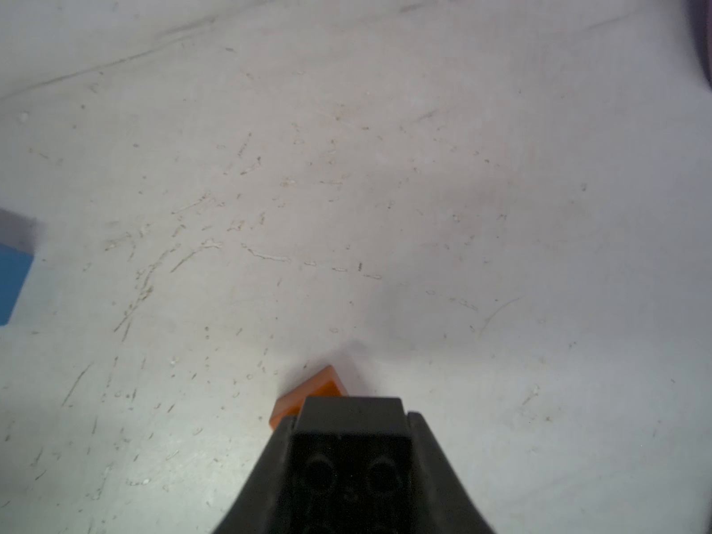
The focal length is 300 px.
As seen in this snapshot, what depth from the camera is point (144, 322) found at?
138 millimetres

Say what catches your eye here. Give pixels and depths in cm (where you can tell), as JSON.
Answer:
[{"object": "orange-brown brick", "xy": [292, 403]}, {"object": "black brick", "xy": [352, 457], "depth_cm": 7.9}]

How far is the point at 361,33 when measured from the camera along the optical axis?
5.92 inches

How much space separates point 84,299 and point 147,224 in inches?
1.66

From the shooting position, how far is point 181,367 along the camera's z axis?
0.140m

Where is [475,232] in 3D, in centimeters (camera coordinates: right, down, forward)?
(6.2, -1.7, 15.7)

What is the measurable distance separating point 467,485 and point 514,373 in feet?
0.190

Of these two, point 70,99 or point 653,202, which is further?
point 653,202

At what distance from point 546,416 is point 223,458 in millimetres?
163

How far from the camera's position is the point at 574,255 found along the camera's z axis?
0.534 ft

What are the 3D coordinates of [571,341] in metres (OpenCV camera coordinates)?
(0.114, 0.037, 0.162)

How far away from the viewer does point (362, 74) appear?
15.0 centimetres

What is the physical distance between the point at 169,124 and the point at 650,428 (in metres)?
0.288

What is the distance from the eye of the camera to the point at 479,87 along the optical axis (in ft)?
0.517

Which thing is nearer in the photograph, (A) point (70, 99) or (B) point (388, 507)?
(B) point (388, 507)

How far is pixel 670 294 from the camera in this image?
169 millimetres

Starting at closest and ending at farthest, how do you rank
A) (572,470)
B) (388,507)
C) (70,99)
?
(388,507)
(70,99)
(572,470)

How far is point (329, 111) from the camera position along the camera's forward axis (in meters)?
0.148
